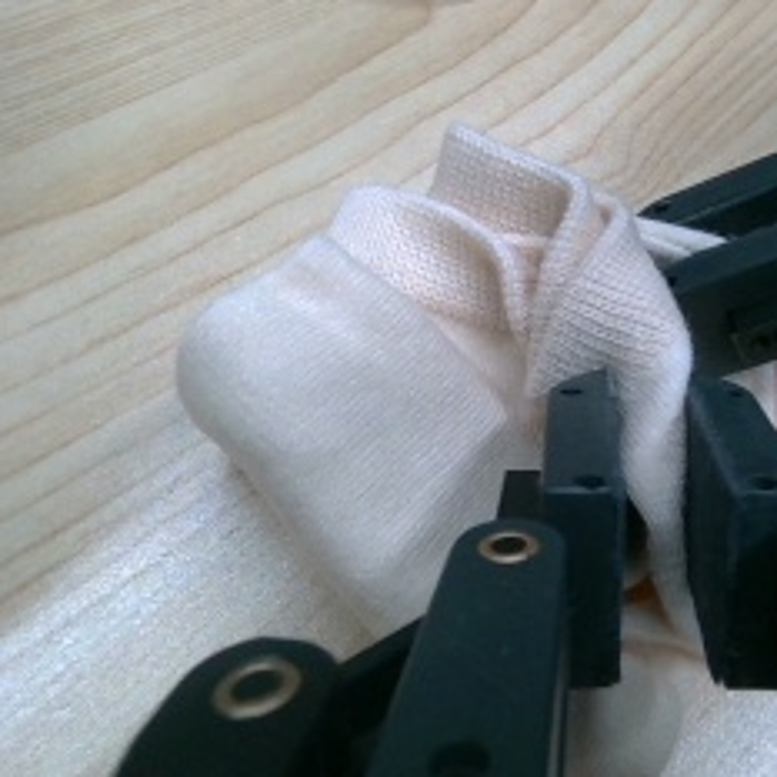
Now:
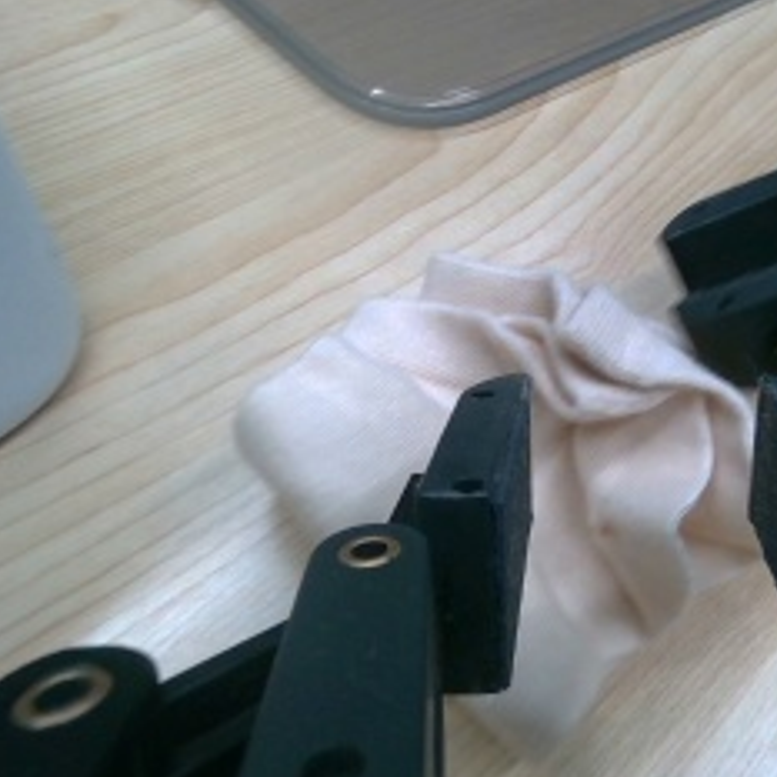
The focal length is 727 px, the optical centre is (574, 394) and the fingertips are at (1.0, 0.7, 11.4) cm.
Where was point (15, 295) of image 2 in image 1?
out of view
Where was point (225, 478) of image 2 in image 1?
[146, 448]
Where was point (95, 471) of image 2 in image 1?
out of view
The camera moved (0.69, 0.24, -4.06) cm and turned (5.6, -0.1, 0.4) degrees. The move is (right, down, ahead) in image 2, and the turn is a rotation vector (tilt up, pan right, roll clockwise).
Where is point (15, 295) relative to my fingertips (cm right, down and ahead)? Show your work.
Same point in image 1: out of view, so can't triangulate
Estimated depth ~ 13.0 cm
Right of the camera = (x - centre x) * depth / focal length = (15 - 574) * 13.0 / 727 = -10.0 cm
Down from the camera = (y - centre y) * depth / focal length = (295 - 394) * 13.0 / 727 = -1.8 cm
From the fingertips = (right, down, depth) - fingertips = (-10.0, -1.8, 13.0) - (1.0, 0.7, 11.4) = (-11.0, -2.5, 1.6) cm
Between the fingers? no
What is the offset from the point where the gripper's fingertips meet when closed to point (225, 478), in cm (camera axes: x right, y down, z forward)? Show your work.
Same point in image 1: (146, 448)
Lens distortion: small
With the camera's turn undone = (146, 448) rotated by (-5.6, 0.1, -0.4) degrees = (143, 523)
Disparity in x = 143 - 225 = -82 px
Pixels from centre = 143 - 574 = -431 px
Depth = (focal length * move right - pixels from centre * move ahead) / disparity = (727 * 0.69 - (-431) * (-4.06)) / (-82) = (501.63 - 1749.86) / (-82) = -1248.23 / (-82) = 15.2 cm
Right of the camera = (x - centre x) * depth / focal length = (225 - 574) * 15.2 / 727 = -7.3 cm
Down from the camera = (y - centre y) * depth / focal length = (478 - 394) * 15.2 / 727 = 1.8 cm
From the fingertips = (right, down, depth) - fingertips = (-7.3, 1.8, 15.2) - (1.0, 0.7, 11.4) = (-8.3, 1.1, 3.8) cm
Between the fingers? no
